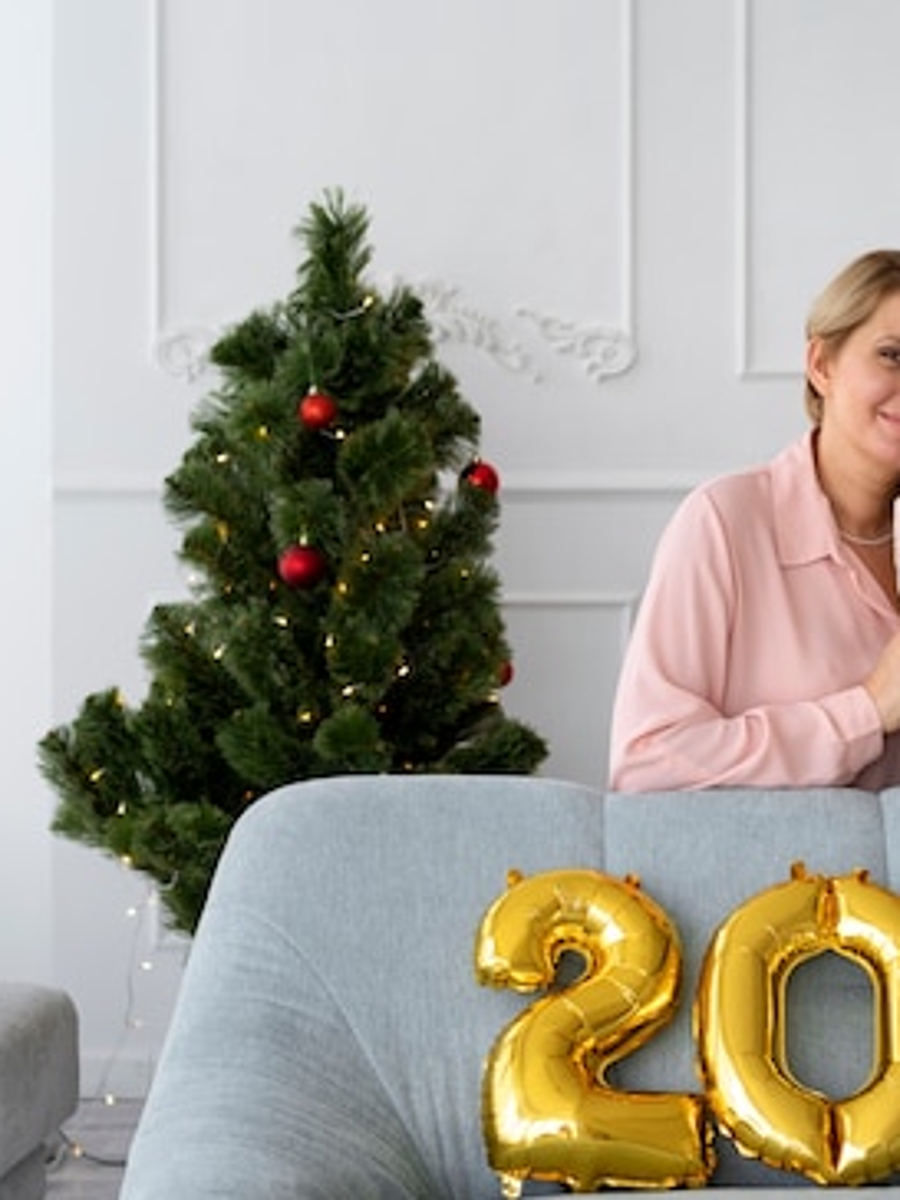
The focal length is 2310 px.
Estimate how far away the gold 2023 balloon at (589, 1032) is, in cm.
222.3
